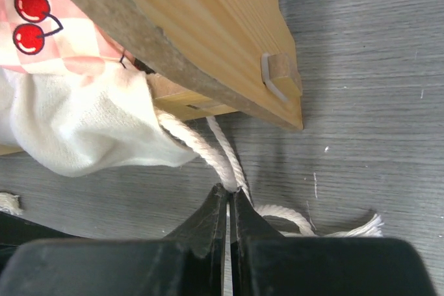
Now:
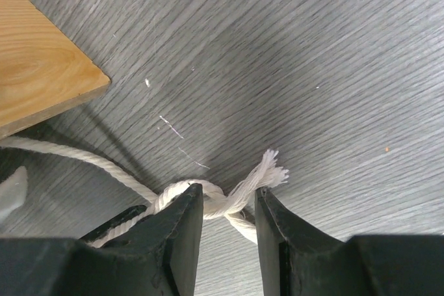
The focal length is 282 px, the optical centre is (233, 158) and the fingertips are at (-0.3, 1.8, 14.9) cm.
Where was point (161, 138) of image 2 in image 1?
[300, 185]
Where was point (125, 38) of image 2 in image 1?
[338, 117]
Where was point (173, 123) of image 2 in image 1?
[319, 184]
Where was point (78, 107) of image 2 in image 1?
[268, 123]
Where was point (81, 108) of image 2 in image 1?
[270, 125]
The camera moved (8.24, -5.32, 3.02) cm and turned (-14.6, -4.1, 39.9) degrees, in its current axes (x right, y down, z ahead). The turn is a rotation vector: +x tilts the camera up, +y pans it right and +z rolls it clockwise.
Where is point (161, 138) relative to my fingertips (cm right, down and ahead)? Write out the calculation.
In image 1: (300, 185)
Lens distortion: small
Corrected for the turn = (300, 185) rotated by (14.6, 4.1, -39.9) degrees = (299, 59)
Disparity in x = 299 - 161 = 138 px
Pixels from centre = 299 - 233 = 66 px
Depth = (focal length · move right - pixels from centre · move ahead) / disparity = (282 · 8.24 - 66 · 3.02) / 138 = (2323.68 - 199.32) / 138 = 2124.36 / 138 = 15.4 cm
Right of the camera = (x - centre x) · depth / focal length = (161 - 233) · 15.4 / 282 = -3.9 cm
Down from the camera = (y - centre y) · depth / focal length = (138 - 158) · 15.4 / 282 = -1.1 cm
Offset = (right, down, depth) - fingertips = (-3.9, -1.1, 15.4) - (-0.3, 1.8, 14.9) = (-3.6, -2.9, 0.5) cm
Between the fingers? no
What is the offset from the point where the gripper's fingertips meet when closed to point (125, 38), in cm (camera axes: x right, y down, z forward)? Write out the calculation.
In image 1: (338, 117)
Lens distortion: small
Corrected for the turn = (338, 117) rotated by (14.6, 4.1, -39.9) degrees = (288, -33)
Disparity in x = 288 - 125 = 163 px
Pixels from centre = 288 - 233 = 55 px
Depth = (focal length · move right - pixels from centre · move ahead) / disparity = (282 · 8.24 - 55 · 3.02) / 163 = (2323.68 - 166.1) / 163 = 2157.58 / 163 = 13.2 cm
Right of the camera = (x - centre x) · depth / focal length = (125 - 233) · 13.2 / 282 = -5.1 cm
Down from the camera = (y - centre y) · depth / focal length = (38 - 158) · 13.2 / 282 = -5.6 cm
Offset = (right, down, depth) - fingertips = (-5.1, -5.6, 13.2) - (-0.3, 1.8, 14.9) = (-4.8, -7.4, -1.7) cm
Between the fingers? no
